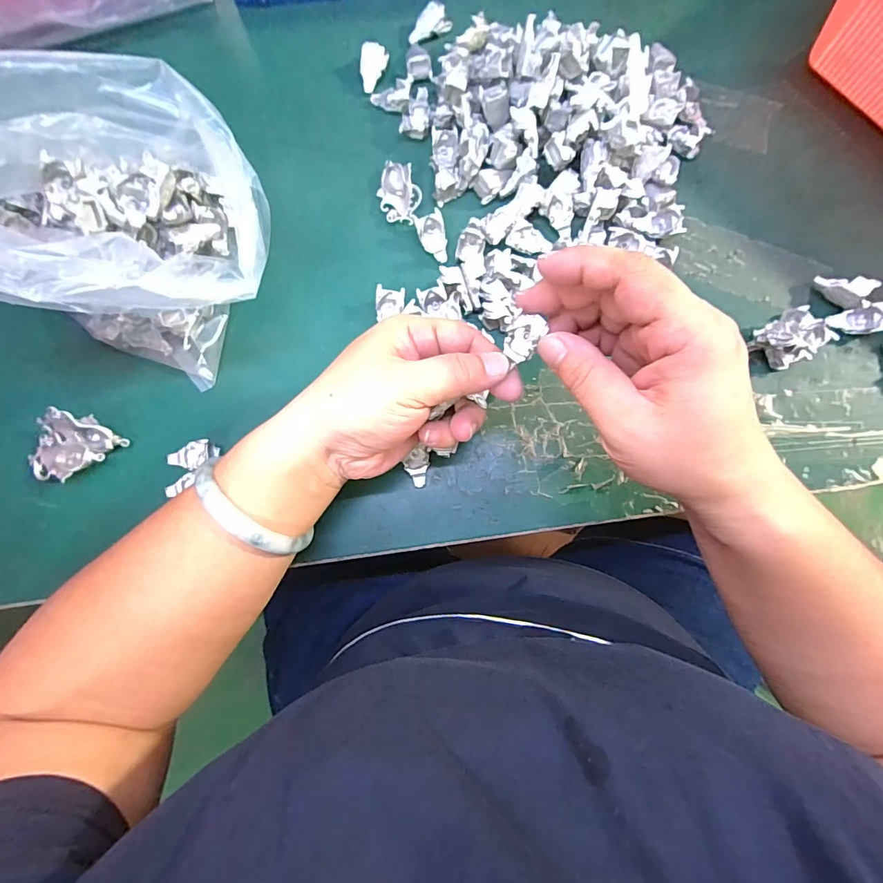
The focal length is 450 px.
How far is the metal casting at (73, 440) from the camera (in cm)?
27.6
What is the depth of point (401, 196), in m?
0.299
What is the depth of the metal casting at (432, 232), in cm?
29.9
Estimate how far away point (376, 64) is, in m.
0.315
